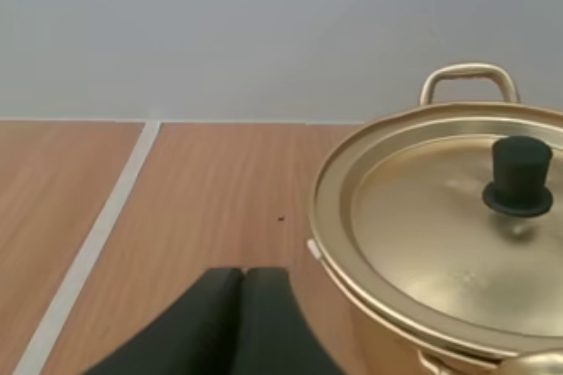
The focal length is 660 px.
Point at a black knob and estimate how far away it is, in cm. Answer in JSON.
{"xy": [518, 192], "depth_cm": 26.1}
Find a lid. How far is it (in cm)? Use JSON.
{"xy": [506, 226], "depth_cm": 25.7}
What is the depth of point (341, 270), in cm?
24.0
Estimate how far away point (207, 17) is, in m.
0.46
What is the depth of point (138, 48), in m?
0.47
